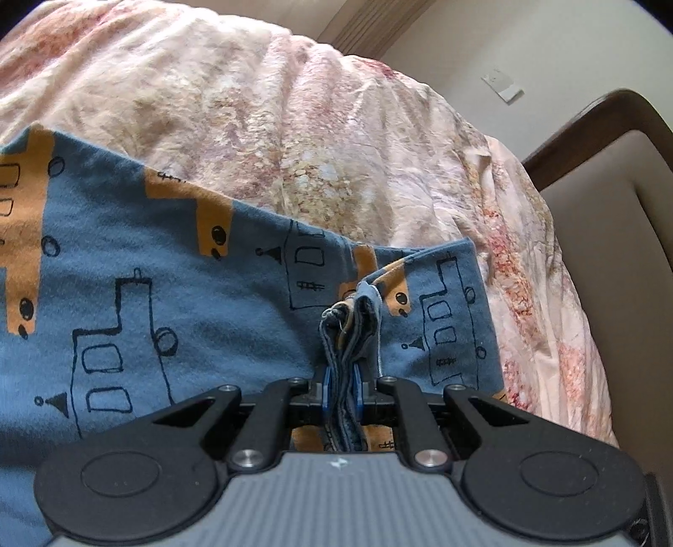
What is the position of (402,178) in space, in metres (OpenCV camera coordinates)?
(0.054, -0.094, 0.254)

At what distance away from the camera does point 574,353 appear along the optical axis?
15.03 inches

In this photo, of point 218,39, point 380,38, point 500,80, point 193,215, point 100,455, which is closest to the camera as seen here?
point 100,455

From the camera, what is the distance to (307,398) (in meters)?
0.10

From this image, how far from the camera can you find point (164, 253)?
0.365ft

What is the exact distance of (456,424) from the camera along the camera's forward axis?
78 millimetres

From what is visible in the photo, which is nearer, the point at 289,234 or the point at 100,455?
the point at 100,455

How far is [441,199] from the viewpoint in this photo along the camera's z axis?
28.6 centimetres

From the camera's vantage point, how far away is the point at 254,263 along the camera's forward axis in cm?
13.6

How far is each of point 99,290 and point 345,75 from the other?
302 millimetres

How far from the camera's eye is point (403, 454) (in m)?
0.06

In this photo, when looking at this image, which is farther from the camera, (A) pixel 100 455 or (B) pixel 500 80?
(B) pixel 500 80

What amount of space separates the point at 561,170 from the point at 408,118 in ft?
1.99

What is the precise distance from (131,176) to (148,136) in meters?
0.04

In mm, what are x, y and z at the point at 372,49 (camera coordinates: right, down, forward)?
(160, -1140, 1165)

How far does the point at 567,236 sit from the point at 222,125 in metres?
0.81

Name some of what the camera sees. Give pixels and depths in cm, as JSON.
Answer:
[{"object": "pants", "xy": [177, 295], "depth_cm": 11.0}, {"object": "pink floral bedspread", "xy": [295, 105], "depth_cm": 20.8}]

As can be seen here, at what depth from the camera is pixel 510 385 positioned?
23.2 cm
